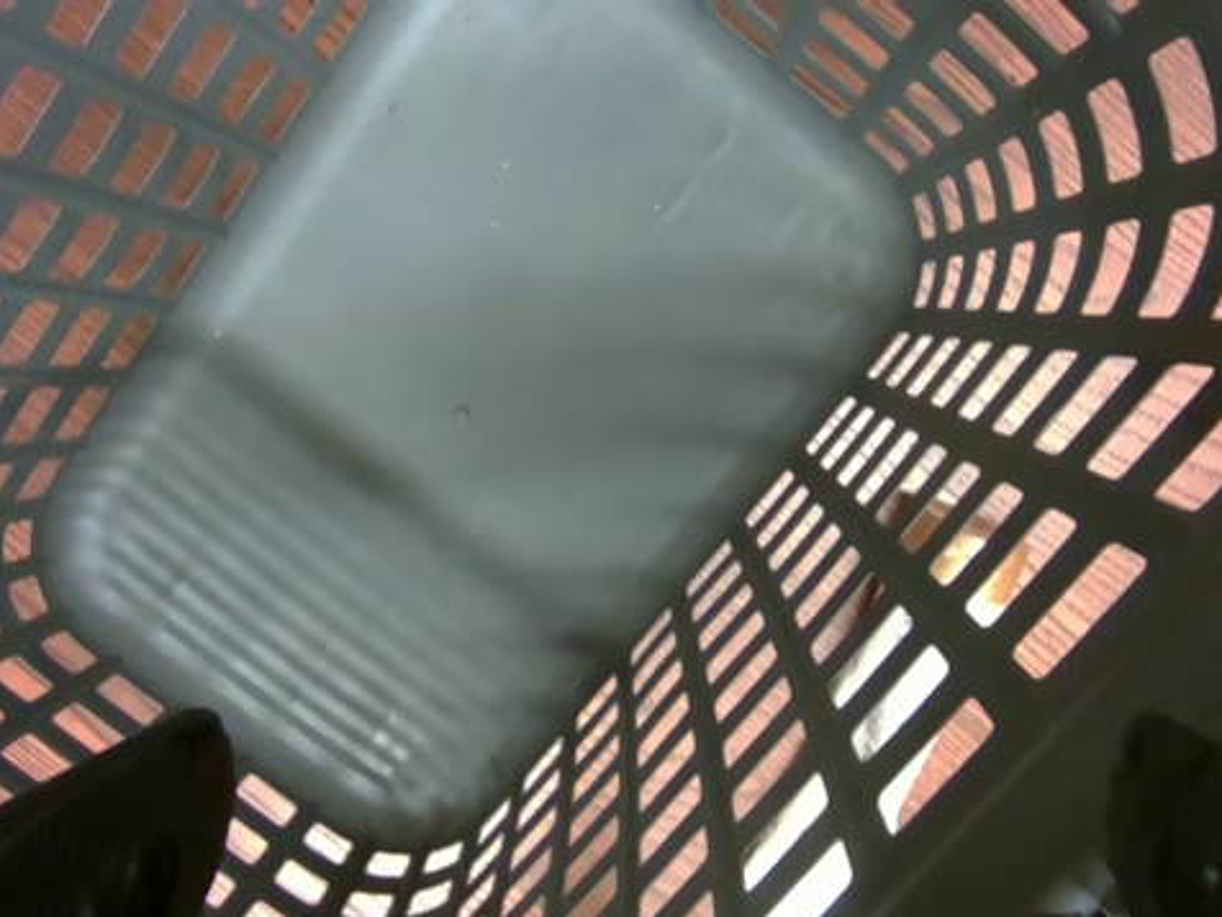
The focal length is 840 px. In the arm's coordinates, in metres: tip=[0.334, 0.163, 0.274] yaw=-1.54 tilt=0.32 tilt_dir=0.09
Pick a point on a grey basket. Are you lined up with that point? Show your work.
Grey basket: at (1102, 509)
Where the gripper would land: (668, 459)
Error right in the image ≈ 0.082 m
Error up in the image ≈ 0.017 m (measured in the arm's xy plane; from this camera angle, the point appears below the landing spot)
Image right, in the arm's axes = (cos(yaw), sin(yaw)) = (cos(-1.54), sin(-1.54)) = (0.031, -1.000)
Image up, in the arm's axes = (-sin(yaw), cos(yaw)) = (1.000, 0.031)
Move = error right × image right + error up × image up = 0.082 × (0.031, -1.000) + 0.017 × (1.000, 0.031) = (0.020, -0.081) m
Target = tip + move = (0.334, 0.163) + (0.020, -0.081) = (0.354, 0.082) m
Distance to move = √(0.020² + (-0.081)²) = 0.083 m
Lined up (within 0.02 m)? 0.083 ≥ 0.02, so no
